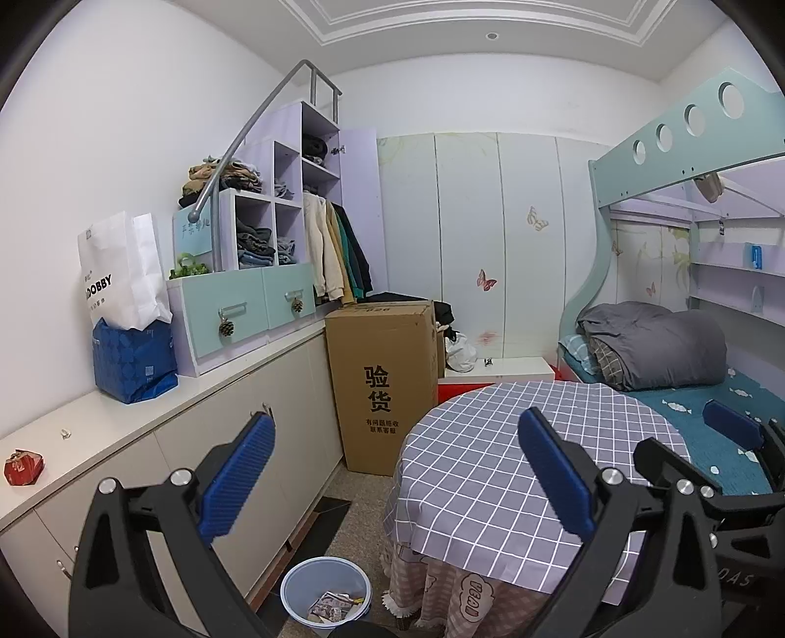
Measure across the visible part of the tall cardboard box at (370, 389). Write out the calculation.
Physical size ≈ 47.3 cm
Edges: (334, 395), (437, 379)
Size in pixels = √((437 − 334)² + (395 − 379)²) = 104 px
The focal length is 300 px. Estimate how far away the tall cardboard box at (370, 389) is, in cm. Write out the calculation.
Distance = focal length × physical size ÷ size in pixels = 300 × 47.3 ÷ 104 = 136.4 cm
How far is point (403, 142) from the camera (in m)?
1.68
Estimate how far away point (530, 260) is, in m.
1.68
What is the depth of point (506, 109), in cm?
148.3
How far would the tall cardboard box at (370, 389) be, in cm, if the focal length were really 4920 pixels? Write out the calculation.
Distance = focal length × physical size ÷ size in pixels = 4920 × 47.3 ÷ 104 = 2237.7 cm
